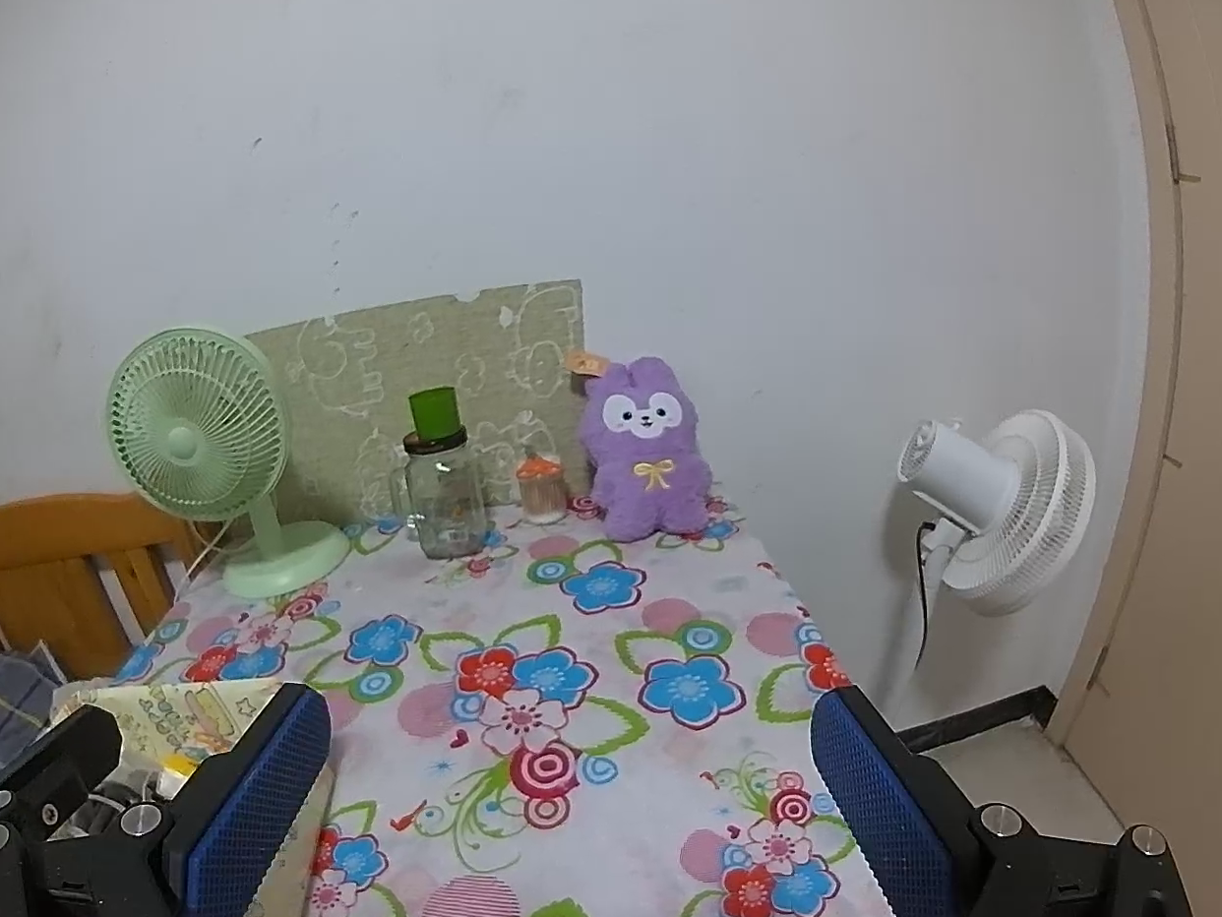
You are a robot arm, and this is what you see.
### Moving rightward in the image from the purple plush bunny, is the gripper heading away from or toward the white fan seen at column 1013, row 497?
toward

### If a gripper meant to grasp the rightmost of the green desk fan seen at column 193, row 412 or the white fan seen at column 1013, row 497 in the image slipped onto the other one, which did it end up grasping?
the green desk fan

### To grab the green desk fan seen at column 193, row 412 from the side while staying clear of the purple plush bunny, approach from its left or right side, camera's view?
left

